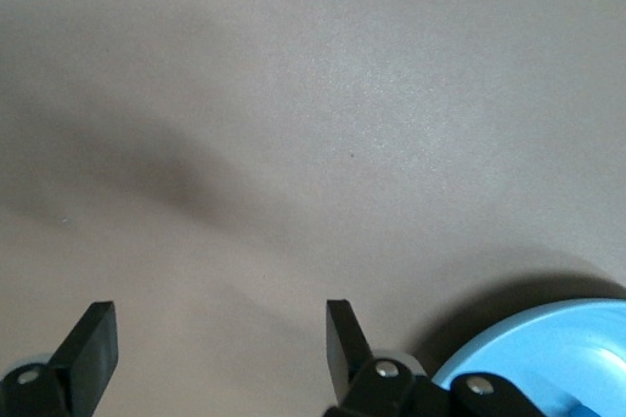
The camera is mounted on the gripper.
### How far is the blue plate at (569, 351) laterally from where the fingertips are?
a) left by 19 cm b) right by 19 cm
b

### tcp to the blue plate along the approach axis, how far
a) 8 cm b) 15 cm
a

